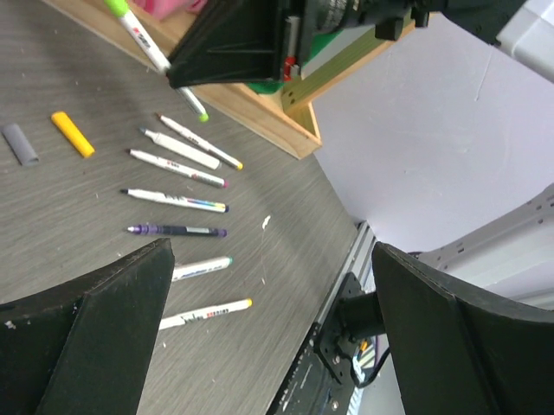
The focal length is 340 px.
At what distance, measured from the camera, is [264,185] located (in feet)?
1.691

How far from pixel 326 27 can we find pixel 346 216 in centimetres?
50.1

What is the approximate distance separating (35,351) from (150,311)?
5.9 centimetres

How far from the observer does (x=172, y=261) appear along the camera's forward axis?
149 mm

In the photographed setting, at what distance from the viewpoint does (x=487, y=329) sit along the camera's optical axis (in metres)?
0.069

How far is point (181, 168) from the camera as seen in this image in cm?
37.9

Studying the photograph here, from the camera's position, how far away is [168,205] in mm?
354

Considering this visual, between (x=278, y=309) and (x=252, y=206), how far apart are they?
5.60 inches

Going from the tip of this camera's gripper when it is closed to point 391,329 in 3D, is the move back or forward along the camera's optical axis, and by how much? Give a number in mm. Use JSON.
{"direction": "back", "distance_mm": 25}

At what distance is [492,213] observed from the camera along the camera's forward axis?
687mm

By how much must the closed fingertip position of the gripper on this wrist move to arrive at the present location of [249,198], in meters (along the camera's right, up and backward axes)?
(-0.035, 0.032, -0.322)

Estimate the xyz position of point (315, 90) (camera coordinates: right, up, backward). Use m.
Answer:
(0.071, 0.219, -0.624)

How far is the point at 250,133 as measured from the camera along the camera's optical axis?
544mm

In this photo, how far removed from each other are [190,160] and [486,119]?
55.1 centimetres

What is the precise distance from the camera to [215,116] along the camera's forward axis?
487 millimetres

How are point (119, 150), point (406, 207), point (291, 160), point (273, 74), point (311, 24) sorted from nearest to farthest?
point (311, 24) → point (273, 74) → point (119, 150) → point (291, 160) → point (406, 207)

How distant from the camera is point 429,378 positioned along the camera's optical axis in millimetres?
95

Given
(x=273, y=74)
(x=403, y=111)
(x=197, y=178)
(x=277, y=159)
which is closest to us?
(x=273, y=74)

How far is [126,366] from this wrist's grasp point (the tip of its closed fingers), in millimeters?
71

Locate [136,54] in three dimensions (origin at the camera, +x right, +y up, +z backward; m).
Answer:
(-0.166, 0.184, -0.398)

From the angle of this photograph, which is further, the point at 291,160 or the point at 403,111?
the point at 403,111

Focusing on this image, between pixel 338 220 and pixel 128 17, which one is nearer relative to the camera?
pixel 128 17

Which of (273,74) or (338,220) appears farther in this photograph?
(338,220)

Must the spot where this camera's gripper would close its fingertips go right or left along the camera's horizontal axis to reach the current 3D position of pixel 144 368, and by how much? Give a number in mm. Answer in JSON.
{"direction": "left", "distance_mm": 44}

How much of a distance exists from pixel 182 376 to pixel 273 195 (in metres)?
0.298

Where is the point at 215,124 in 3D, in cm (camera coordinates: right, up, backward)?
(-8.7, 11.8, -47.8)

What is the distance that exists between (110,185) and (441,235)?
0.682m
